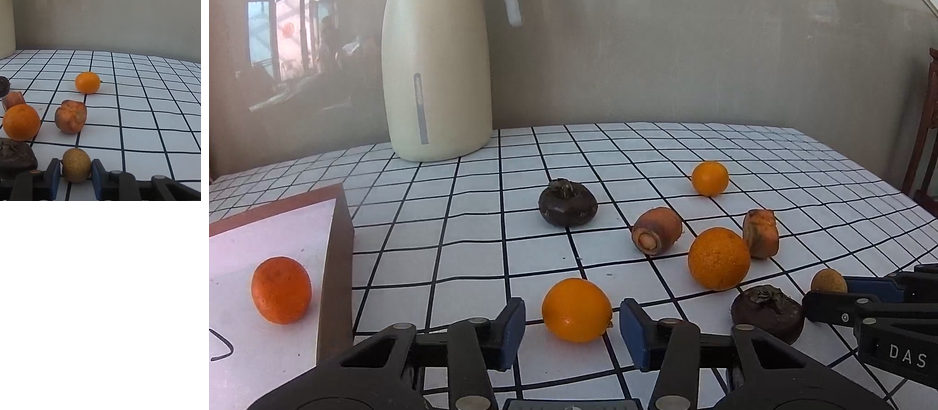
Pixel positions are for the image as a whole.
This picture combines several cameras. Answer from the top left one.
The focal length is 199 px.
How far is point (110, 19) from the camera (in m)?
0.47
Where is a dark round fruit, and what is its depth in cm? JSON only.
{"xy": [13, 160], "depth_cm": 15.3}
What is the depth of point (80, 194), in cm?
15.1
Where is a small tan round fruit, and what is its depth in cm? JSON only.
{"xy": [77, 165], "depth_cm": 13.5}
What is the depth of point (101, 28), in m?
0.48
